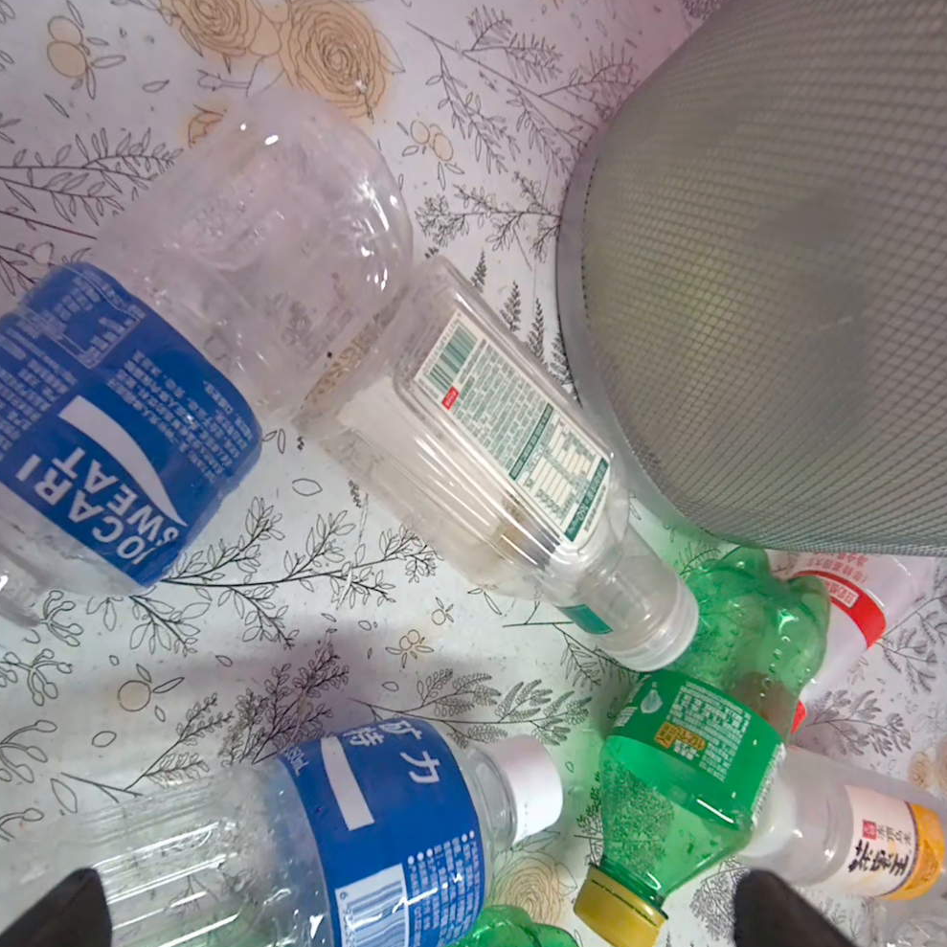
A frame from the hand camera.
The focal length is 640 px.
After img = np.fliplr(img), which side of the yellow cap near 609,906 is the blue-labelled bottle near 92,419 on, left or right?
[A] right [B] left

[A]

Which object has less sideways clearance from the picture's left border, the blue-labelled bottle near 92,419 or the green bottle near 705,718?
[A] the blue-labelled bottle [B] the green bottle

[A]

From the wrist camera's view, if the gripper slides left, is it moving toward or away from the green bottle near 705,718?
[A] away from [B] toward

[A]

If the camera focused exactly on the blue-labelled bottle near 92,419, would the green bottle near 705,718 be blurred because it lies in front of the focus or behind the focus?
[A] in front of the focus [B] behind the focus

[B]

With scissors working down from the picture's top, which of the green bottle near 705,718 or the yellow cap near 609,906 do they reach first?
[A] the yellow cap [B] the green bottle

[B]

